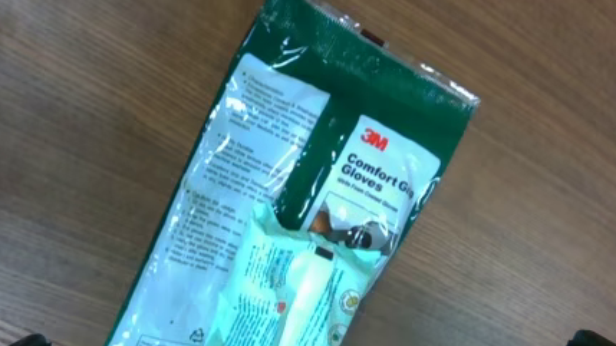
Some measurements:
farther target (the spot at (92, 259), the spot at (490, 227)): The spot at (490, 227).
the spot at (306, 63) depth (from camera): 25.3 centimetres.
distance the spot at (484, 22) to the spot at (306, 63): 12.2 centimetres.
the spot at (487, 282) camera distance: 30.6 centimetres.
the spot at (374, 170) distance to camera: 26.5 centimetres.
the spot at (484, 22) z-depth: 29.0 centimetres.
